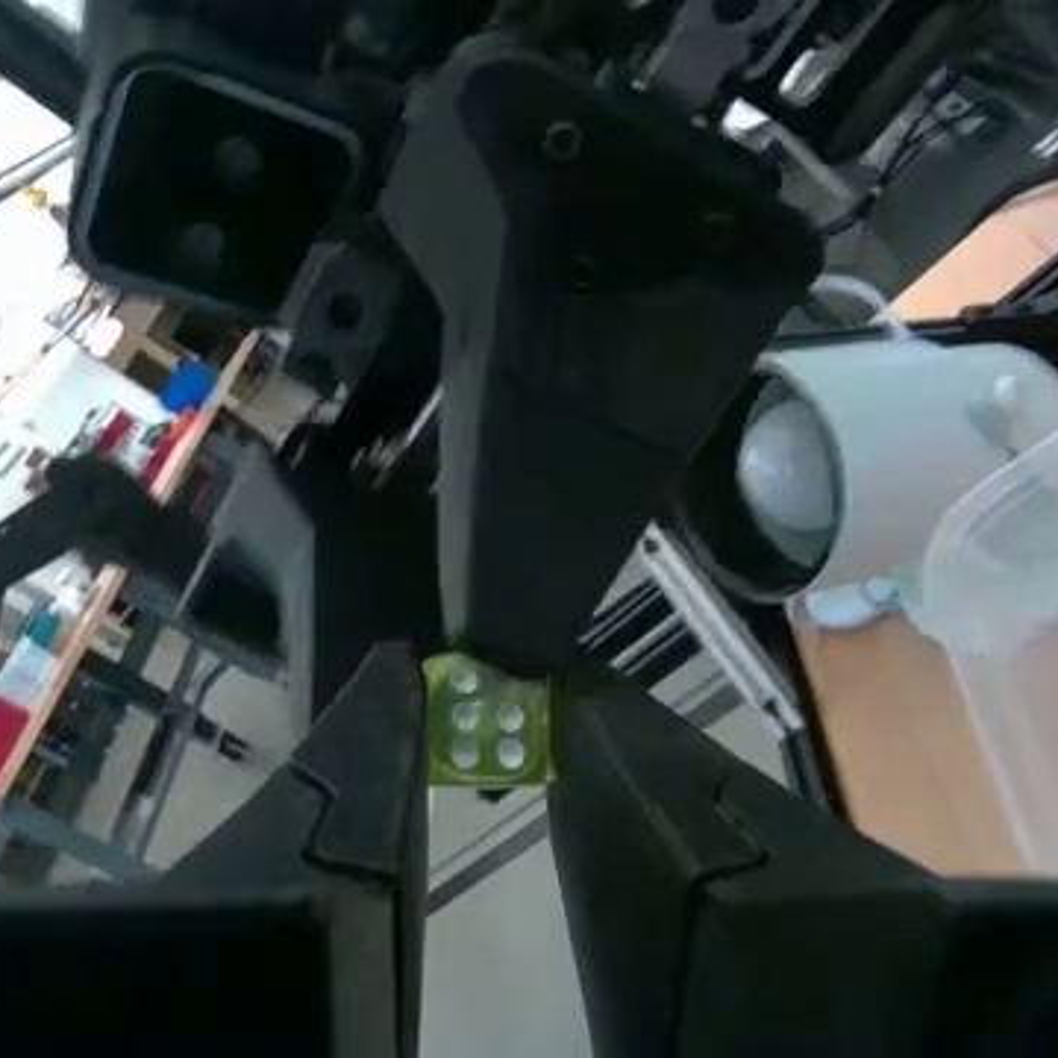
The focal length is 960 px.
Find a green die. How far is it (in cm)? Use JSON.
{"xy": [489, 724], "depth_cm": 10.3}
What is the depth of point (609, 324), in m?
0.12
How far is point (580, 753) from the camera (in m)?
0.09
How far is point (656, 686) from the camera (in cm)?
67.5
